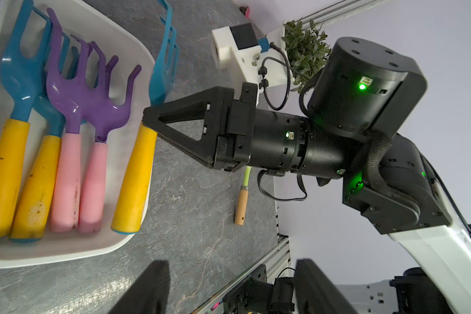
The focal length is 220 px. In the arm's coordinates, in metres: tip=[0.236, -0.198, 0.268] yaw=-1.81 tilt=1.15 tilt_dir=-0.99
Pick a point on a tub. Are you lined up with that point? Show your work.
Tub: at (32, 258)
Where the gripper would land if lowered straight down: (39, 236)
Gap right in the image ~ -0.012 m
Gap up in the image ~ -0.012 m
Image right, in the arm's axes = (cos(yaw), sin(yaw)) = (cos(-1.81), sin(-1.81)) = (-0.237, -0.972)
Image up, in the arm's axes = (-sin(yaw), cos(yaw)) = (0.972, -0.237)
Move = gap right * image right + gap up * image up = -0.012 * (-0.237, -0.972) + (-0.012) * (0.972, -0.237) = (-0.009, 0.015) m
Goal = tip + move = (0.236, -0.198) + (-0.009, 0.015) = (0.227, -0.183) m
Length of the move = sqrt((-0.009)**2 + 0.015**2) = 0.017 m
Lined up (within 0.02 m)? 0.017 < 0.02, so yes
